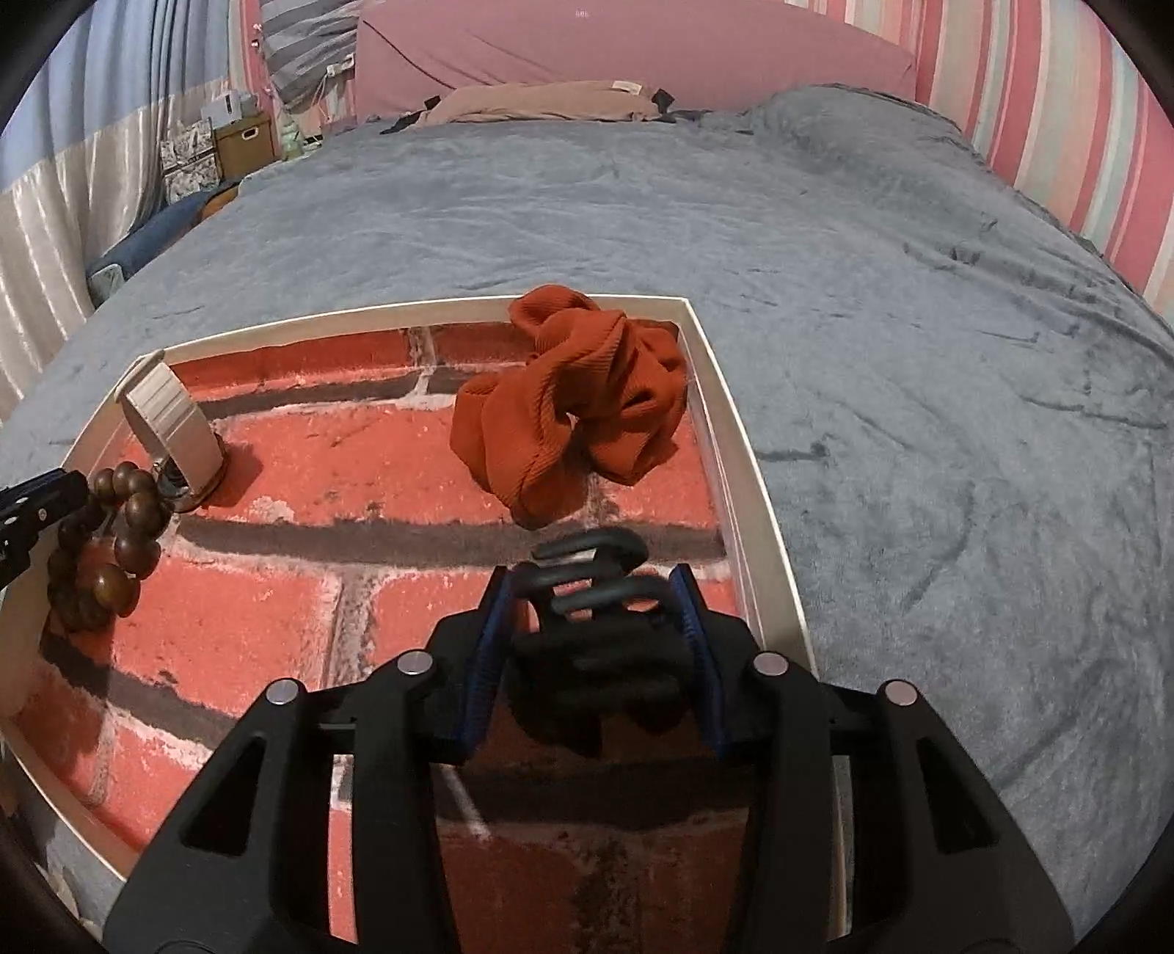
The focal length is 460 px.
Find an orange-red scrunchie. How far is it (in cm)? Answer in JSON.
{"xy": [596, 398], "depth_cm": 12.9}
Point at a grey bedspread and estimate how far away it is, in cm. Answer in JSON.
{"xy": [952, 385], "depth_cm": 21.2}
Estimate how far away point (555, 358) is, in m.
0.12
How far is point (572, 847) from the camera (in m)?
0.08
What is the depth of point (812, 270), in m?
0.31
